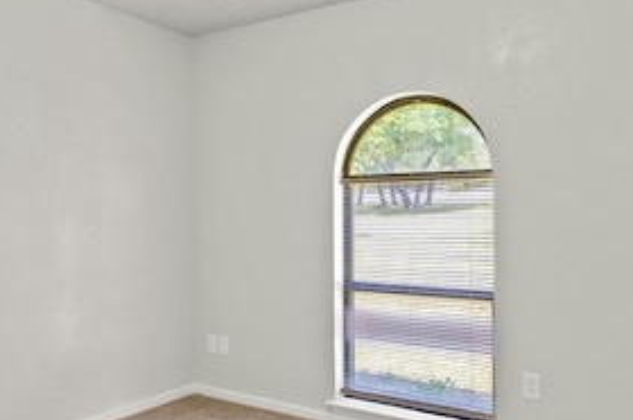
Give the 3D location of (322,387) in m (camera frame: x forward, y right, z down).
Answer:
(3.76, 0.02, 1.06)

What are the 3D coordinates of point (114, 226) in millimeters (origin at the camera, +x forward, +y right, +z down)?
(3709, -1231, 104)

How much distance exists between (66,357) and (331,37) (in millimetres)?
2375

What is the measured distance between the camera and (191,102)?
14.1 ft

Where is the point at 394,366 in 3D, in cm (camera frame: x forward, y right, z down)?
(368, 43, 91)

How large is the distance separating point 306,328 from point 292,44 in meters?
1.74

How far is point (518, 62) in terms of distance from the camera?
3.20 m

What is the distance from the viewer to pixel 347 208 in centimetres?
384

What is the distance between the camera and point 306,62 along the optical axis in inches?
151

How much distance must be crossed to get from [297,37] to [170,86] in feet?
3.03

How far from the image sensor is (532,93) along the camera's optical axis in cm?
316

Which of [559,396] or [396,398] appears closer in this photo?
[559,396]

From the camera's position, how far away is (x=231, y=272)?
411 cm

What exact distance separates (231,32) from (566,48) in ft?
6.76

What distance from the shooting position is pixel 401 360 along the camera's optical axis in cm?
366

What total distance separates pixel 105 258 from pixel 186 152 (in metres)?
0.98

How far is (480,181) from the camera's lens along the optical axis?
3.43 m

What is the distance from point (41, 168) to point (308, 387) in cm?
199

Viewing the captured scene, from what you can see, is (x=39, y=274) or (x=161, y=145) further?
(x=161, y=145)

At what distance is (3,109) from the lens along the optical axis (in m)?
3.09
